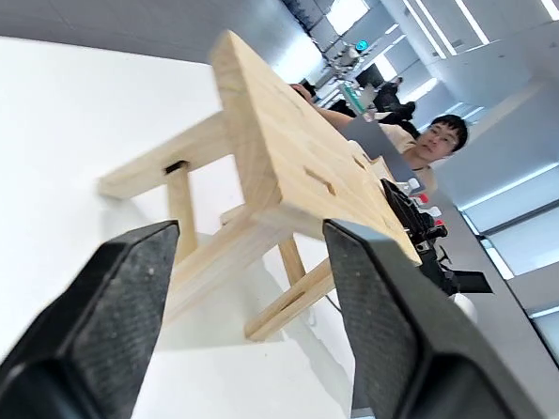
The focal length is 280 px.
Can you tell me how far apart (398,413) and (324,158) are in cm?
19.7

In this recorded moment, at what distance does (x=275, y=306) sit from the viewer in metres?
0.319

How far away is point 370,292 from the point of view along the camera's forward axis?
0.070m

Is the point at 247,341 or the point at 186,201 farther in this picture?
the point at 247,341

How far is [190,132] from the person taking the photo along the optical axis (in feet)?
0.772

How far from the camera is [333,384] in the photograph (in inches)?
16.36

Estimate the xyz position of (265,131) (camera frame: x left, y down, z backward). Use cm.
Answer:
(0.8, -4.6, -16.8)

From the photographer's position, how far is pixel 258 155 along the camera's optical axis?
15.9 centimetres

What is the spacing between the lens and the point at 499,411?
47 millimetres

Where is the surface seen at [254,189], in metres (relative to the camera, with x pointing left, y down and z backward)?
(0.014, -0.011, -0.156)

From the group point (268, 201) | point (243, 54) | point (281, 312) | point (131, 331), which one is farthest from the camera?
point (281, 312)

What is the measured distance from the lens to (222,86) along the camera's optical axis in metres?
0.201

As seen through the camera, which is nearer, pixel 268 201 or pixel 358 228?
pixel 358 228

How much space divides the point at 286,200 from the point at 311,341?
35.6cm

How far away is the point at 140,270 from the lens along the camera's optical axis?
7.5 centimetres

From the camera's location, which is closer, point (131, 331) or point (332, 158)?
point (131, 331)

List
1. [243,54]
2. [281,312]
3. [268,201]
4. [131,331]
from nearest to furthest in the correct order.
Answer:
[131,331] → [268,201] → [243,54] → [281,312]

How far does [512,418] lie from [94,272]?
8.5cm

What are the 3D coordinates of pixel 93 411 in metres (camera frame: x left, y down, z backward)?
(0.038, 0.042, -0.056)

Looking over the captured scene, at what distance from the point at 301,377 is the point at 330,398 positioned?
0.204 ft

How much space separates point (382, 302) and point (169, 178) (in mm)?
234

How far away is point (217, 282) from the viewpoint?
227mm
